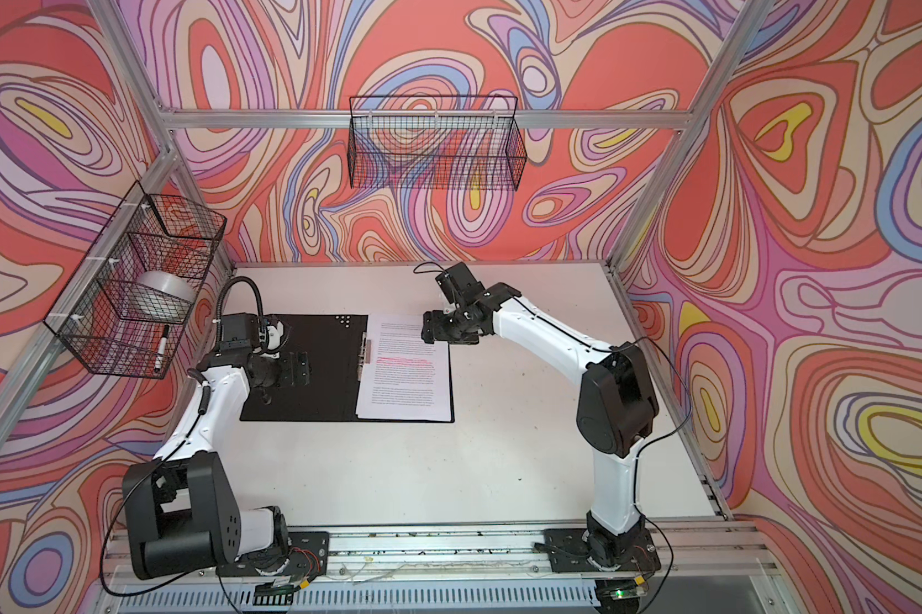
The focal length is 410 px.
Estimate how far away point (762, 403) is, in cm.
75.5
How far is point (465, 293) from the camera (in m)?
0.732
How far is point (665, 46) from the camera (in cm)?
83.7
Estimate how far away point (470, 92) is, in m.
0.913
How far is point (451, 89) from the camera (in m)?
0.911
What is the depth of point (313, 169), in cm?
104.3
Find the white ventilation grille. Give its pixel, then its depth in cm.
(569, 597), 71.0 cm
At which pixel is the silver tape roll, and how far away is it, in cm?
(167, 296), 71.3 cm
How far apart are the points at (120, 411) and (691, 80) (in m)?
1.375
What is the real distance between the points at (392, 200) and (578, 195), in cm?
51.4
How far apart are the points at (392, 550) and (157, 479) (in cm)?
48.3
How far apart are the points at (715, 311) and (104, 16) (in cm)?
134.9
